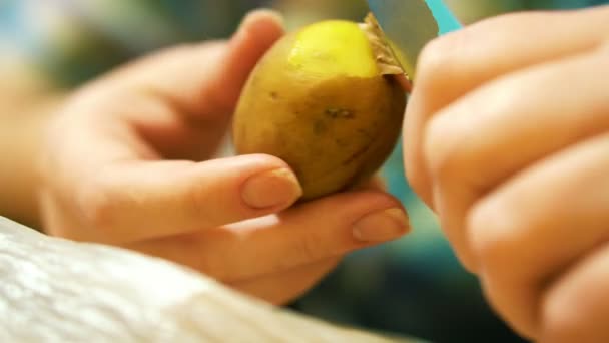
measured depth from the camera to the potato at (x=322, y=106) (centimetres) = 28.2
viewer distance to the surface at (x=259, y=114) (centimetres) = 29.3
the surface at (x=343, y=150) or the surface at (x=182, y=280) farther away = surface at (x=343, y=150)
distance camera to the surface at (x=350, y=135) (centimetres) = 28.5
